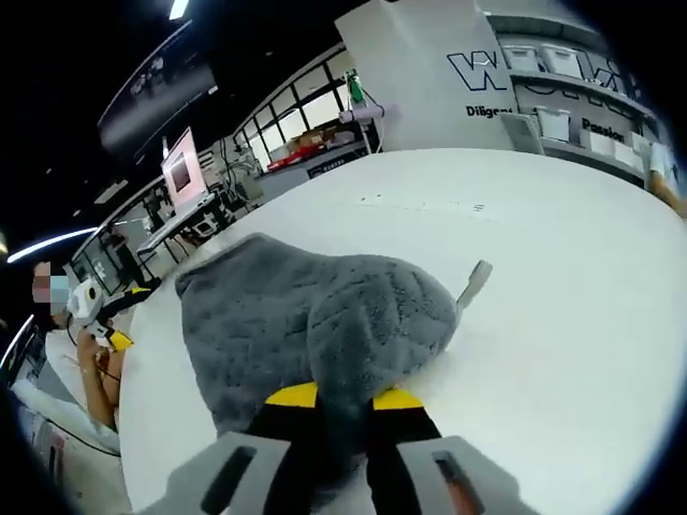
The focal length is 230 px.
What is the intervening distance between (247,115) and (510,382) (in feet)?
20.344

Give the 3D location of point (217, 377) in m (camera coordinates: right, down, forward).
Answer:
(-0.097, 0.078, 0.141)

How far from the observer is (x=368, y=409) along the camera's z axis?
8.4cm

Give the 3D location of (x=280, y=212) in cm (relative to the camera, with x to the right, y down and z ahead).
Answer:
(-17.3, -17.2, 58.0)

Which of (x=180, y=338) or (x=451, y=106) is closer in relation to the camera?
(x=180, y=338)

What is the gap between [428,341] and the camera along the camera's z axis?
0.104 metres

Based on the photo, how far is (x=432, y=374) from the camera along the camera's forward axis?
0.444ft

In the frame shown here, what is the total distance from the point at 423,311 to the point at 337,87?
394.1 centimetres

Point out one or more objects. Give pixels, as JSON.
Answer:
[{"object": "white table", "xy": [537, 236]}, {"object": "towel", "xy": [312, 311]}, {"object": "small grey tag", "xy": [472, 284]}]

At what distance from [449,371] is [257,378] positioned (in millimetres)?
131

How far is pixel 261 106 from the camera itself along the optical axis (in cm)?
381.2

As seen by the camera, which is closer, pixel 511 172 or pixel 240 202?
pixel 511 172

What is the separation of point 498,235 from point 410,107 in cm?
251.2

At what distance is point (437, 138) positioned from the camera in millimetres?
1978

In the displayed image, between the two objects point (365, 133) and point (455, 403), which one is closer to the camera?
point (455, 403)

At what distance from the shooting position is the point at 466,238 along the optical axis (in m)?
0.240

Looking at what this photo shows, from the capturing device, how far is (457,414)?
4.19 inches

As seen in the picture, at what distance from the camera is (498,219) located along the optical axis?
0.251 meters
